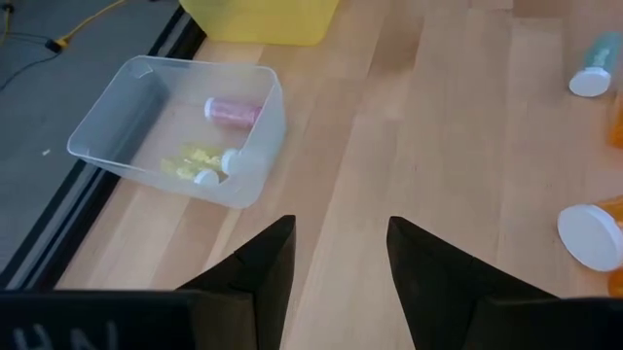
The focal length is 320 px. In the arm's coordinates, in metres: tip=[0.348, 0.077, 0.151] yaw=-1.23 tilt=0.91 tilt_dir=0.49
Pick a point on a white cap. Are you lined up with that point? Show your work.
White cap: at (589, 231)
Going straight down, the gripper lands at: (365, 308)
Error right in the picture ≈ 0.154 m
Error up in the picture ≈ 0.038 m
Picture right, in the arm's axes = (cos(yaw), sin(yaw)) = (cos(-1.23), sin(-1.23)) = (0.334, -0.942)
Picture up, in the arm's axes = (-sin(yaw), cos(yaw)) = (0.942, 0.334)
Move = error right * picture right + error up * picture up = 0.154 * (0.334, -0.942) + 0.038 * (0.942, 0.334) = (0.087, -0.132) m
Goal = tip + move = (0.348, 0.077) + (0.087, -0.132) = (0.435, -0.055) m
Distance to move = sqrt(0.087^2 + (-0.132)^2) = 0.158 m
Lined up (within 0.02 m)? 0.158 >= 0.02, so no
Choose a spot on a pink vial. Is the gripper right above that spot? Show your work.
Pink vial: at (230, 113)
Going straight down, the gripper lands at: (365, 308)
Error right in the picture ≈ -0.127 m
Error up in the picture ≈ 0.195 m
Picture right, in the arm's axes = (cos(yaw), sin(yaw)) = (cos(-1.23), sin(-1.23)) = (0.334, -0.942)
Picture up, in the arm's axes = (-sin(yaw), cos(yaw)) = (0.942, 0.334)
Move = error right * picture right + error up * picture up = -0.127 * (0.334, -0.942) + 0.195 * (0.942, 0.334) = (0.141, 0.185) m
Goal = tip + move = (0.348, 0.077) + (0.141, 0.185) = (0.489, 0.262) m
Distance to move = sqrt(0.141^2 + 0.185^2) = 0.233 m
Lined up (within 0.02 m)? 0.233 >= 0.02, so no
